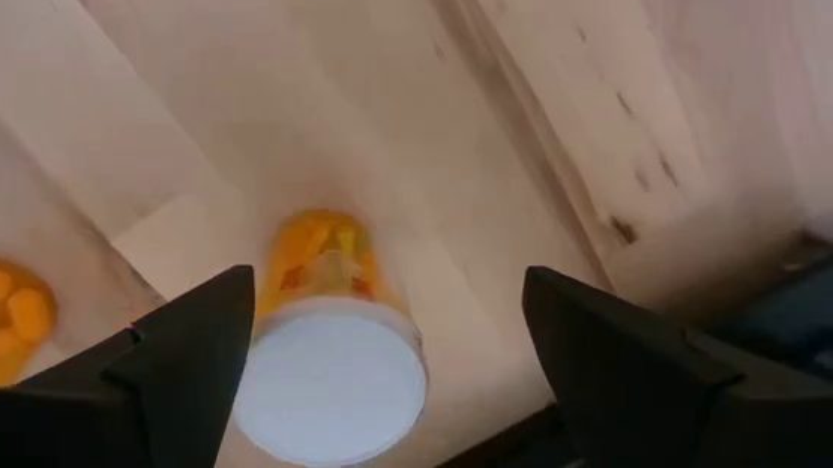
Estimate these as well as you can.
Horizontally, the white cap at pixel <326, 341> is offset from the gripper to the left.
